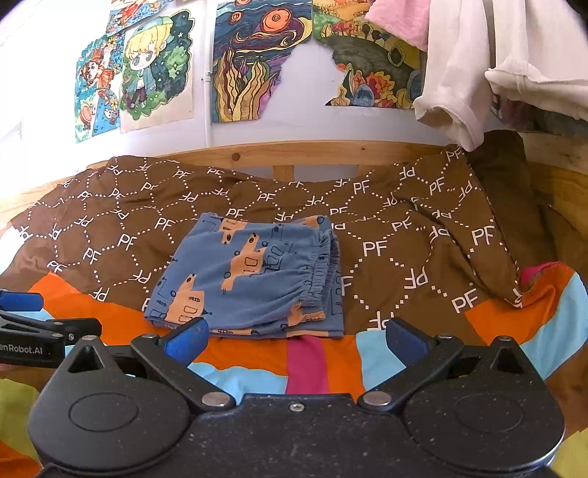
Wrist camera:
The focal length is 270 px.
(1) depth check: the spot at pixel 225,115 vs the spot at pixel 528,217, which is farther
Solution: The spot at pixel 225,115.
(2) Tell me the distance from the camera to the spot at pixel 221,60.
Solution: 556 mm.
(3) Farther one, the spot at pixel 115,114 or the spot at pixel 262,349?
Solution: The spot at pixel 115,114.
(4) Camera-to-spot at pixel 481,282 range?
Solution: 257 mm.
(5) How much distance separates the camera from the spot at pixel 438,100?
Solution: 291 mm.
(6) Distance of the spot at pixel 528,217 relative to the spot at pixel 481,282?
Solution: 177 mm.
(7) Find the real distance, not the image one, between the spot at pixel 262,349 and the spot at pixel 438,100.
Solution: 379 mm.
